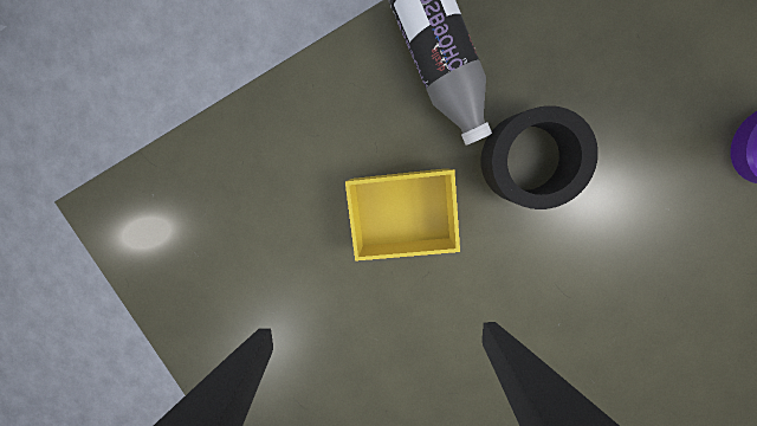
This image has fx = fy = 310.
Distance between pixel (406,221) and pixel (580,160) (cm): 20.1
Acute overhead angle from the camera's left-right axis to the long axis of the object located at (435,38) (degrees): 65
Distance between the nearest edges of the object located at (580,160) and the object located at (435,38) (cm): 0.5
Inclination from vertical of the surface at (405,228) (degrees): 90
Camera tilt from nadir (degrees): 11
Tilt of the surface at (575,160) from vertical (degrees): 1
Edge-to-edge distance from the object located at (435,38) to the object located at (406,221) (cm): 3.0
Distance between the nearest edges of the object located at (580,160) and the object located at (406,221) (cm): 4.0
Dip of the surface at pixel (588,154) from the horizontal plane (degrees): 1
